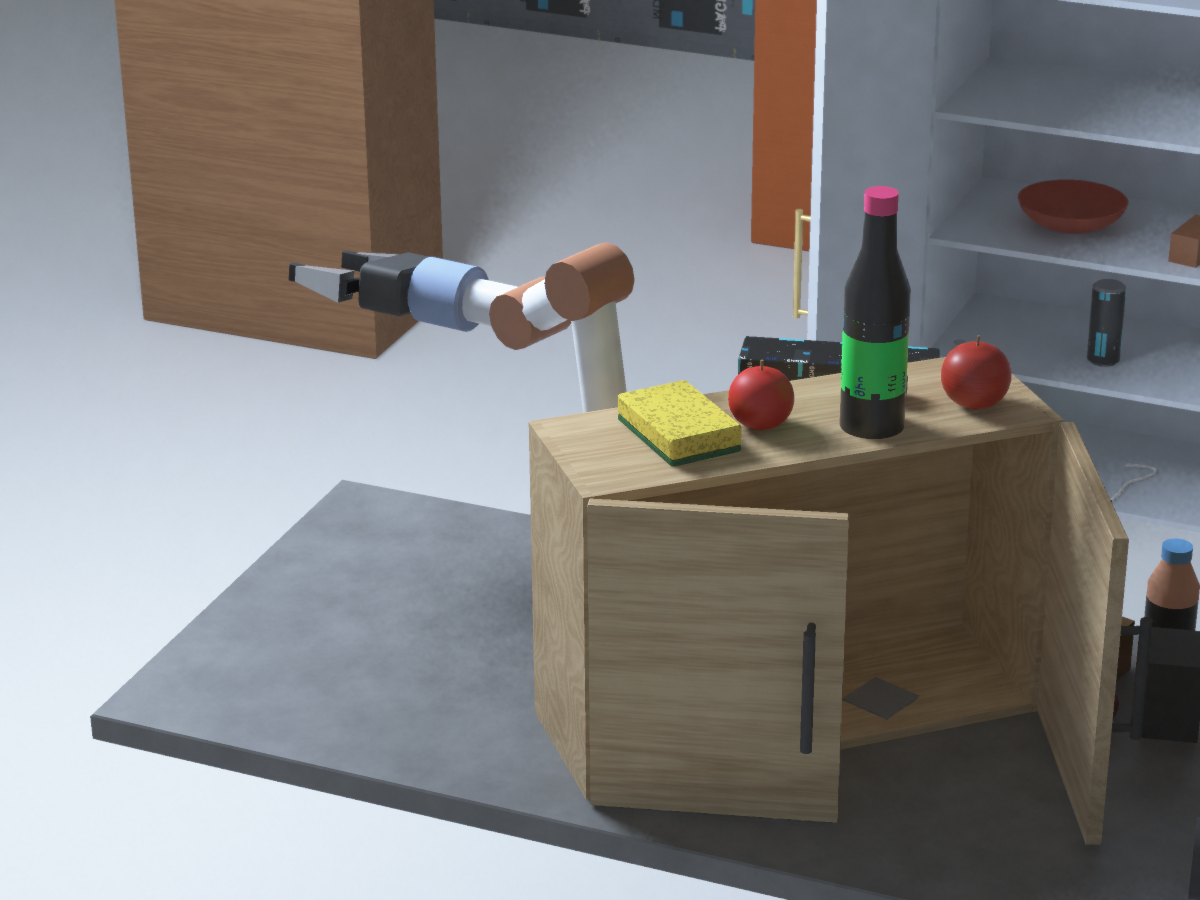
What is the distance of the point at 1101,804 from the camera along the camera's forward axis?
95.64 inches

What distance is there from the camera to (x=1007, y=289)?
4.581 m

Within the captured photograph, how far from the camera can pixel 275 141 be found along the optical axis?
4.786m

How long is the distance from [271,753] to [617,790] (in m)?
0.348

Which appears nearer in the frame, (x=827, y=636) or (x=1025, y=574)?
(x=827, y=636)

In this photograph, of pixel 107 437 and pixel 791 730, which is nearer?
pixel 791 730

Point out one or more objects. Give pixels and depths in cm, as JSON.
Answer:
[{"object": "sponge", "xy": [679, 423], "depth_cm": 245.3}]

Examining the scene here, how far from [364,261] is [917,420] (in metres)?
0.693

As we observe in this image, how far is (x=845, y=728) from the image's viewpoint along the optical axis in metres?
2.612

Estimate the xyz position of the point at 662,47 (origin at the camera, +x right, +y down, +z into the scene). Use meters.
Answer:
(0.150, -0.968, 6.487)

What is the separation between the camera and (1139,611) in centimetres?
407.5

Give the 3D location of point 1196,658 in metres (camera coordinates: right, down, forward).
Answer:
(0.571, 0.199, 2.580)

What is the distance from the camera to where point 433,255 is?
5061mm

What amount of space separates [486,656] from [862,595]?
15.27 inches

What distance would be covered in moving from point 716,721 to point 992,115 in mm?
1940

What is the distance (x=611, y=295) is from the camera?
2588mm

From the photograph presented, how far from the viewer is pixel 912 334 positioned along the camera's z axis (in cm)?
431.5

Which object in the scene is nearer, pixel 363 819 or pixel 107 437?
pixel 363 819
